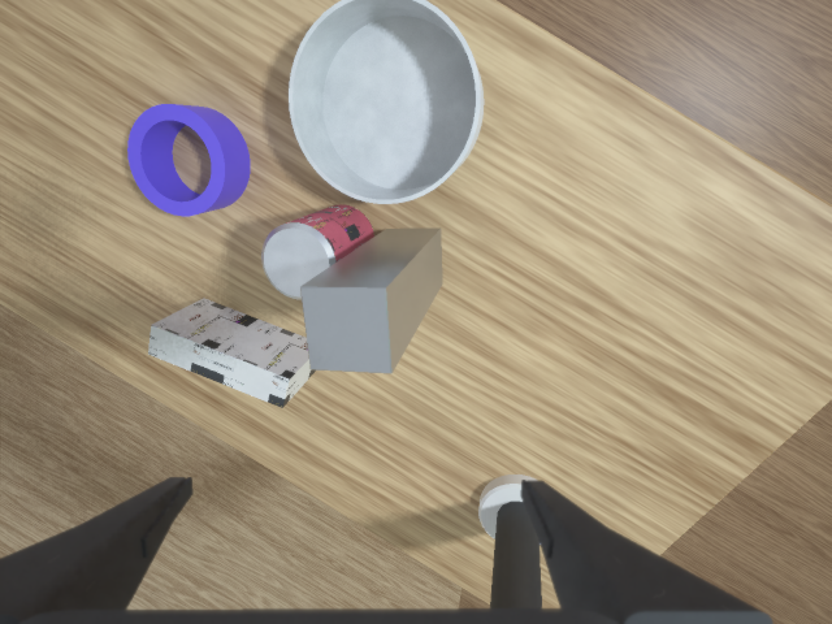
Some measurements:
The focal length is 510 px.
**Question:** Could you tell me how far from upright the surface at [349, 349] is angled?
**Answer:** 90 deg.

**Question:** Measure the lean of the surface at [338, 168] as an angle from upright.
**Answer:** 3 deg.

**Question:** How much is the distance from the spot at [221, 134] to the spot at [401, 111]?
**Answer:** 0.173 m.

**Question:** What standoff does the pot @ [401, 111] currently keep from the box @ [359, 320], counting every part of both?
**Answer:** 0.033 m.

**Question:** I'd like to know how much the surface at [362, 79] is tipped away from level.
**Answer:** 0 deg.

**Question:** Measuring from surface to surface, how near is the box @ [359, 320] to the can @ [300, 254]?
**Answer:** 0.012 m.

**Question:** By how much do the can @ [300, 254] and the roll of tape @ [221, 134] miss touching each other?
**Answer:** 0.084 m.

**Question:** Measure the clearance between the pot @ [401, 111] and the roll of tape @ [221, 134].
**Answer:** 0.086 m.

